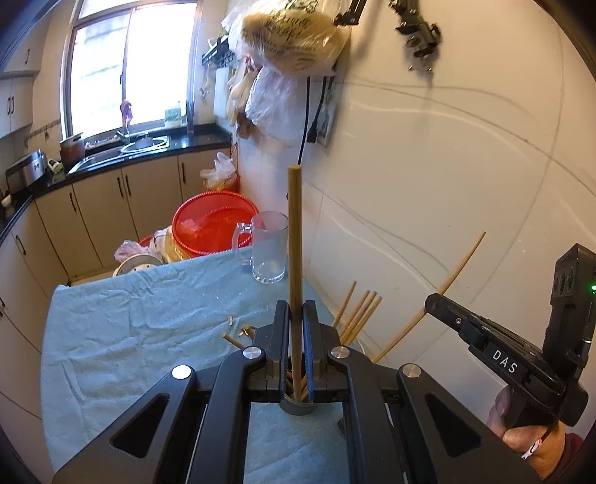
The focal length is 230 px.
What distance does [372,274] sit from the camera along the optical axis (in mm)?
510

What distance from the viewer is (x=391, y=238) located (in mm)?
438

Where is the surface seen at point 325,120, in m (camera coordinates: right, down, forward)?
(0.073, -0.316, 0.498)

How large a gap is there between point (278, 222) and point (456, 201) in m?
0.35

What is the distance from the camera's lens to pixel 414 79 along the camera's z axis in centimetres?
27.5

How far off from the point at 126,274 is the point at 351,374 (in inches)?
23.79

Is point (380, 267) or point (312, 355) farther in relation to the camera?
point (380, 267)

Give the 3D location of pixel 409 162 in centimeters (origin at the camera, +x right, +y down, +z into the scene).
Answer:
(20.4, -15.3, 35.3)

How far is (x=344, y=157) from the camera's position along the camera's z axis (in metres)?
0.50

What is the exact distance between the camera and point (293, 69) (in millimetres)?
393

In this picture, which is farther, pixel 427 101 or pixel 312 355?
pixel 427 101

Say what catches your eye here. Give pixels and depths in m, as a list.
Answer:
- blue-cloth worktop (149,298): 0.432 m

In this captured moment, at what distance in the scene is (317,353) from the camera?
0.248 feet

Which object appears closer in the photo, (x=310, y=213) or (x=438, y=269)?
(x=438, y=269)

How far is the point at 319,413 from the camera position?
30.8 centimetres

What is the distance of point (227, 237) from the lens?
0.89m

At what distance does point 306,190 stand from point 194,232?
503mm

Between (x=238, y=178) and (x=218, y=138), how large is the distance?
371 millimetres
